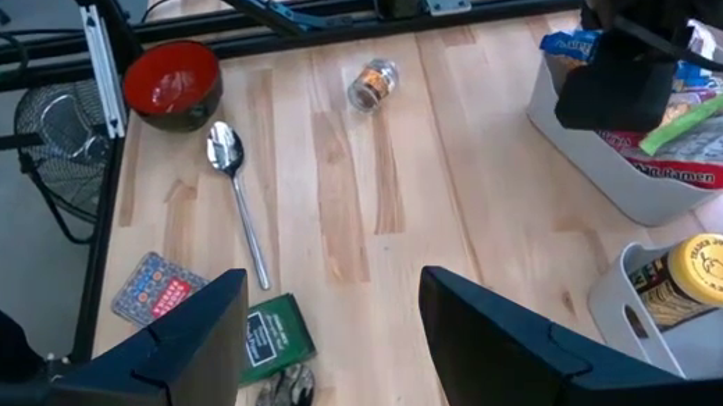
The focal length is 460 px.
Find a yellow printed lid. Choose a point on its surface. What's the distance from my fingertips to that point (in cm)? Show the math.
Where the fingertips would meet: pixel (344, 292), depth ≈ 10.9 cm
Yellow printed lid: pixel (709, 259), depth ≈ 29.8 cm
Forward = object depth - fingertip depth = 29.8 - 10.9 = 18.9 cm
Right of the fingertips ≈ 26.1 cm
Down from the fingertips ≈ 1.1 cm
Total distance = √(forward² + right² + down²) = √(18.9² + 26.1² + 1.1²) = 32.2 cm
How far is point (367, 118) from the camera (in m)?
0.528
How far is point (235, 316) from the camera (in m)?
0.090
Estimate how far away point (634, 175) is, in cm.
39.7
